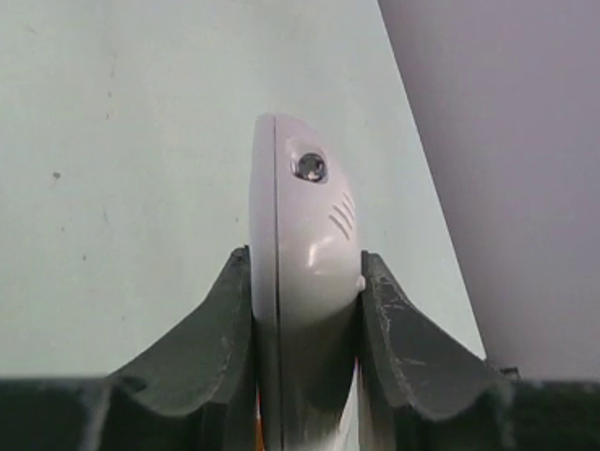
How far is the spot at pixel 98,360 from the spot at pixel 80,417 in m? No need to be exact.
~0.32 m
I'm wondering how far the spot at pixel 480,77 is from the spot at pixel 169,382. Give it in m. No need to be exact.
~0.79 m
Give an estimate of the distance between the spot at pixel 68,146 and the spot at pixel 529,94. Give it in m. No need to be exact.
~0.60 m
